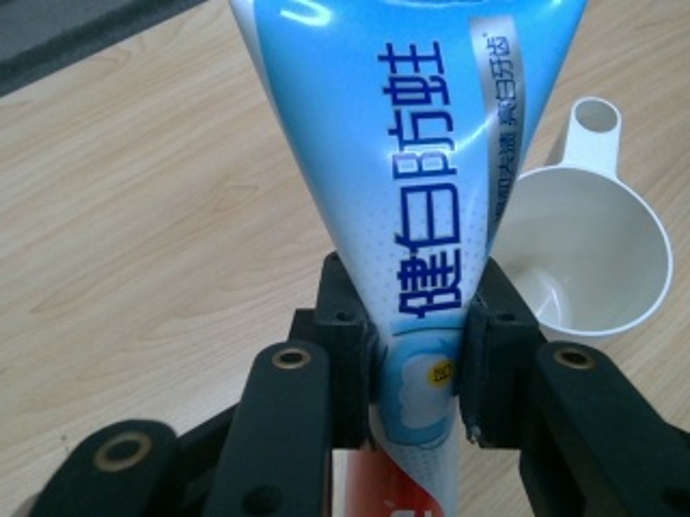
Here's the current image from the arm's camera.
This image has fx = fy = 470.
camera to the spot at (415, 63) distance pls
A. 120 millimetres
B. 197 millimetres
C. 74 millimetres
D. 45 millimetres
C. 74 millimetres
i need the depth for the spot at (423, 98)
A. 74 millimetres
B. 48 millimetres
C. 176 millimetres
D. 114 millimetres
A. 74 millimetres
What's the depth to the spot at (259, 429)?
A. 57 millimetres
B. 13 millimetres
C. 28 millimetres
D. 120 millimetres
A. 57 millimetres
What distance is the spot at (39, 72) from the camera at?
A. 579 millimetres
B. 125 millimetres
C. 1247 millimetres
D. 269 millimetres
C. 1247 millimetres
